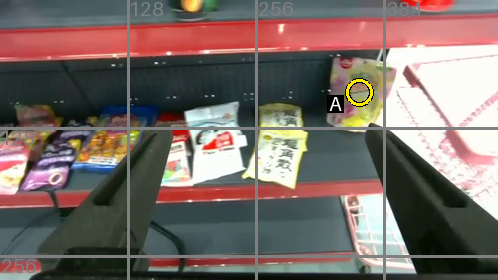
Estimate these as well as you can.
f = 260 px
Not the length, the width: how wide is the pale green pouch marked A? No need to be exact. Approximately 15cm.
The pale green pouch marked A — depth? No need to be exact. Approximately 72cm.
